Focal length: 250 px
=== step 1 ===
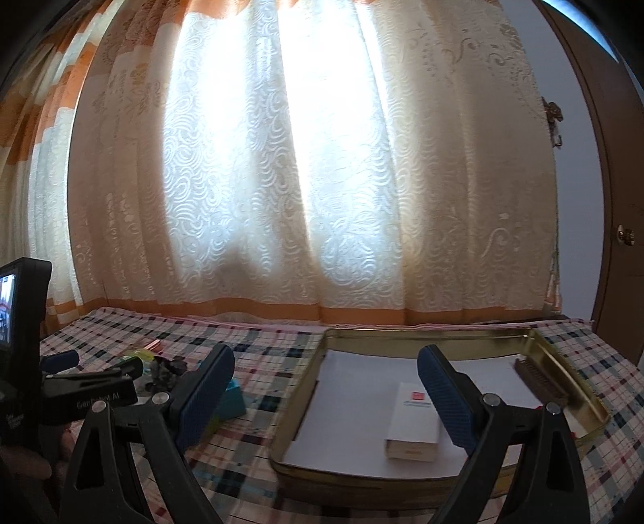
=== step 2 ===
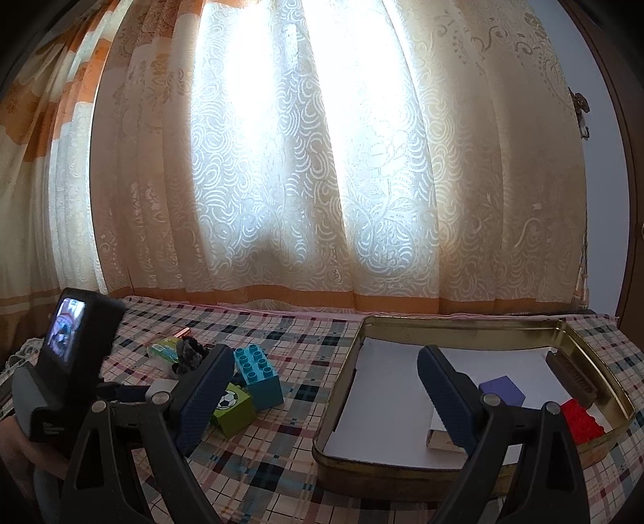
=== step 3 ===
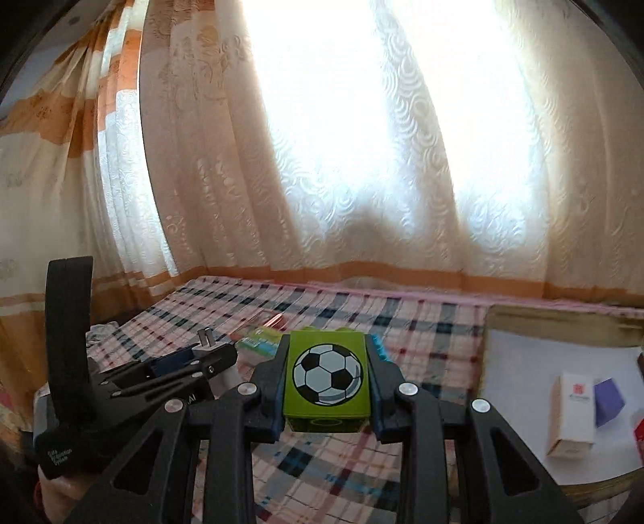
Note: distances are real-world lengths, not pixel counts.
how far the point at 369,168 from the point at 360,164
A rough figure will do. About 2 cm, straight-line.
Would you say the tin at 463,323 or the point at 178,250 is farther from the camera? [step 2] It would be the point at 178,250.
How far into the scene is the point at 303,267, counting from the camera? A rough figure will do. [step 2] Roughly 41 cm.
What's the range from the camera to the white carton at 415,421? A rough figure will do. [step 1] 16 cm or so.
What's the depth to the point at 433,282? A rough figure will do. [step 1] The depth is 38 cm.
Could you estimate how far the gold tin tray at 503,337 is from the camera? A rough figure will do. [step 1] 26 cm from the camera.
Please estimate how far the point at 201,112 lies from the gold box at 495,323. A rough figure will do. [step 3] Roughly 62 cm in a straight line.
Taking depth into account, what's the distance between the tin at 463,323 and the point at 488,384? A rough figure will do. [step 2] approx 10 cm
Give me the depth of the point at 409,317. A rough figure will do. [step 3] Its depth is about 32 cm.
